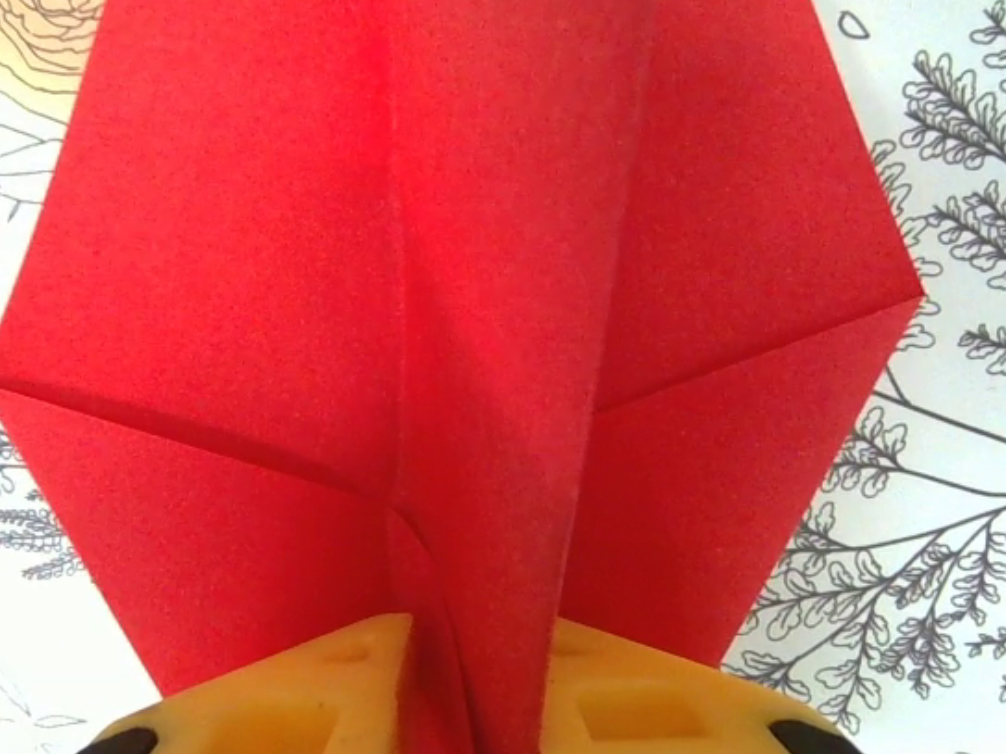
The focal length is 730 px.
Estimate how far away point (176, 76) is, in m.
0.085
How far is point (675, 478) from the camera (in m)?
0.090
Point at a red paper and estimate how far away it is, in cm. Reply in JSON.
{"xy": [393, 215], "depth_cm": 8.7}
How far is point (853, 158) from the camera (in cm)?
8.7
